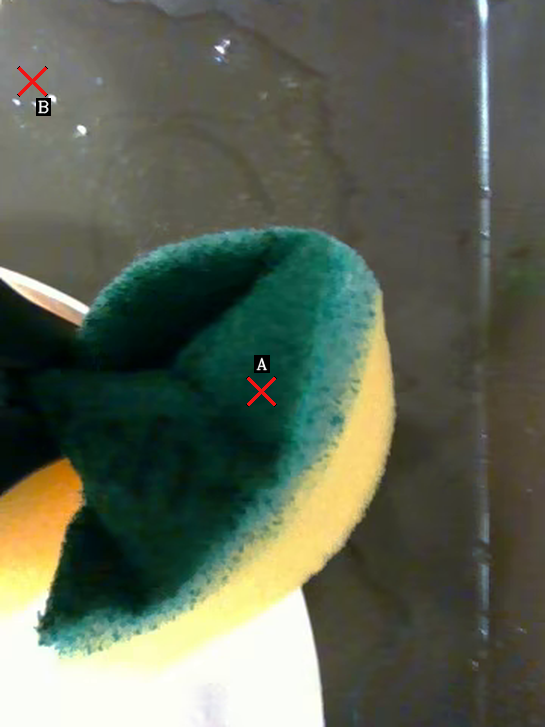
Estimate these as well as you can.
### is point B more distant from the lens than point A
Yes

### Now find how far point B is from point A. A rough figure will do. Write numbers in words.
Eleven centimetres

